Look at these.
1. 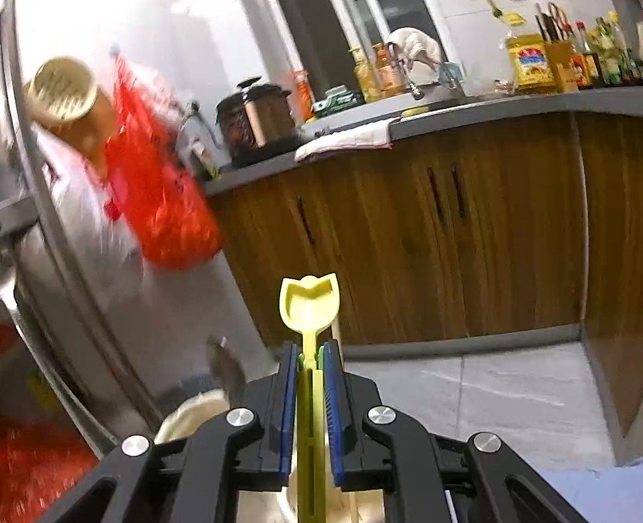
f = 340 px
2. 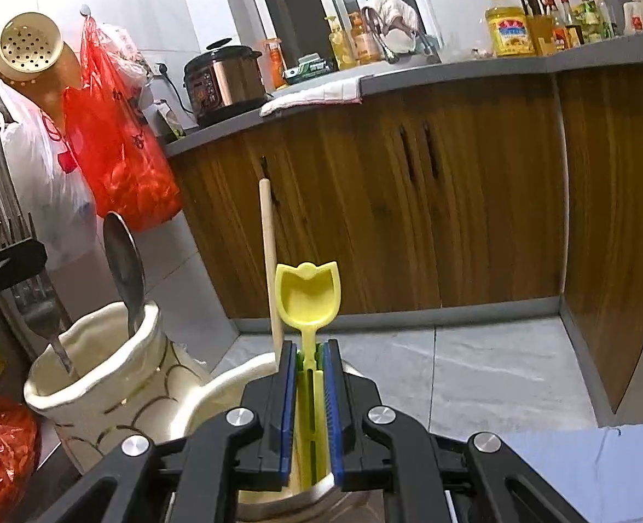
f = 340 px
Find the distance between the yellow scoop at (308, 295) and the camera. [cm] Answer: About 13.2cm
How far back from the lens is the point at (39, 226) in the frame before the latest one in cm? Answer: About 35.0cm
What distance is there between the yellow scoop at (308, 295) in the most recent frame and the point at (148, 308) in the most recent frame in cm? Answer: About 7.6cm
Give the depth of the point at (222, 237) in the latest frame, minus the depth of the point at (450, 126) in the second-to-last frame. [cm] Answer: 35.5cm
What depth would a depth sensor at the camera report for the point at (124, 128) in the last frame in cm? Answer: About 72.5cm
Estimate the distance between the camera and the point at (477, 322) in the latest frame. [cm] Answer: About 100.0cm
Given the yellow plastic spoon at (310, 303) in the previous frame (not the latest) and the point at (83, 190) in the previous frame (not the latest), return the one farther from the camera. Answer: The point at (83, 190) in the previous frame (not the latest)
